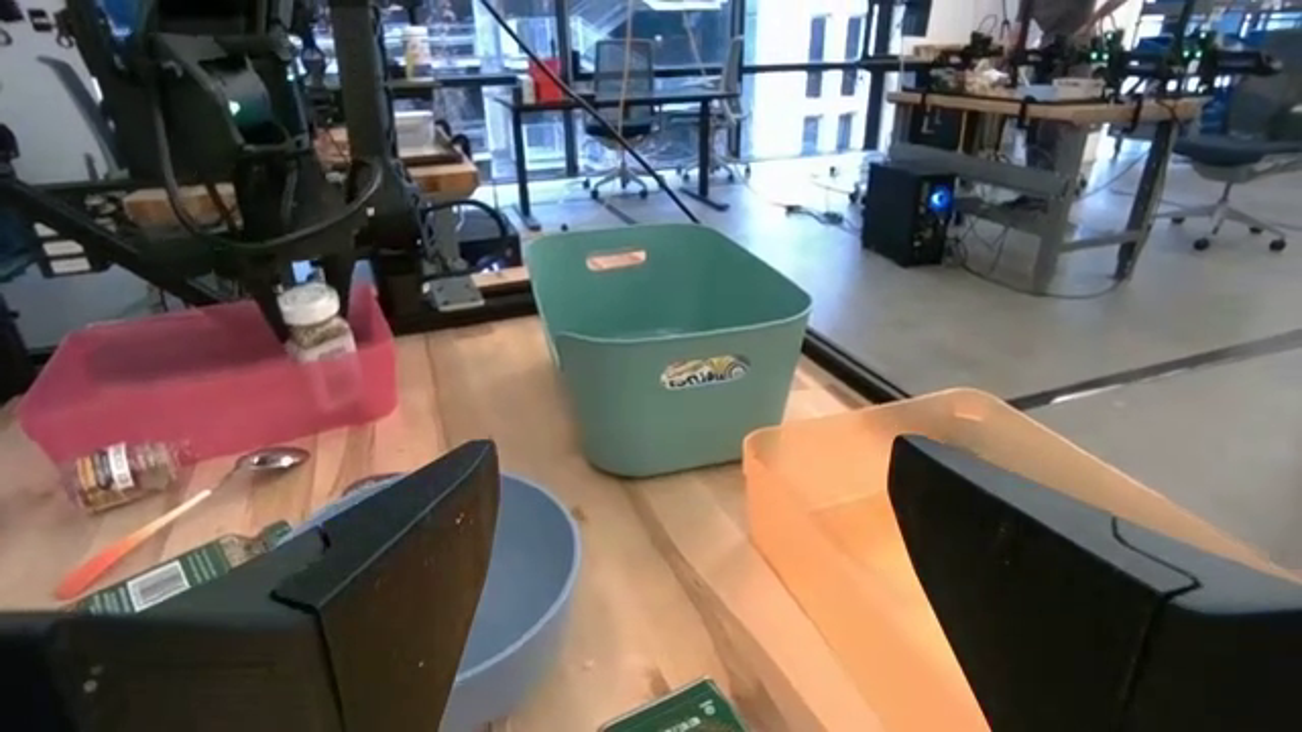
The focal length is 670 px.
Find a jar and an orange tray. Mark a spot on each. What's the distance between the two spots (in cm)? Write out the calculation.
Jar: pixel (318, 342), depth ≈ 51.4 cm
Orange tray: pixel (883, 633), depth ≈ 30.8 cm
Offset in the image plane ≈ 39.2 cm
Depth offset = 51.4 - 30.8 = 20.6 cm
Total distance = sqrt(offset in the image plane^2 + depth offset^2) = sqrt(39.2^2 + 20.6^2) = 44.3 cm
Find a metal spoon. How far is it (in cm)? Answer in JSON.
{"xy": [277, 458], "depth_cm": 49.8}
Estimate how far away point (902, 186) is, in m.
3.555
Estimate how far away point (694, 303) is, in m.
0.677
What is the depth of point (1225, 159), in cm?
347.4
